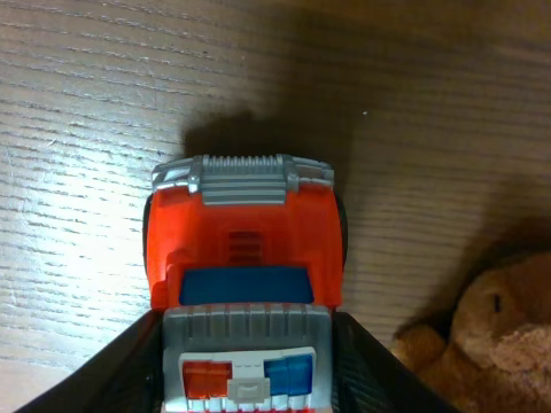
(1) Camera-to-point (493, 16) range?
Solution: 4.8 inches.
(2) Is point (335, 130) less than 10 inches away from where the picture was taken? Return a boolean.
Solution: True
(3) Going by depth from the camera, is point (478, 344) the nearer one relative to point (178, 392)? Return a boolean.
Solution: False
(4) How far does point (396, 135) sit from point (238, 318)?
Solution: 3.5 inches.
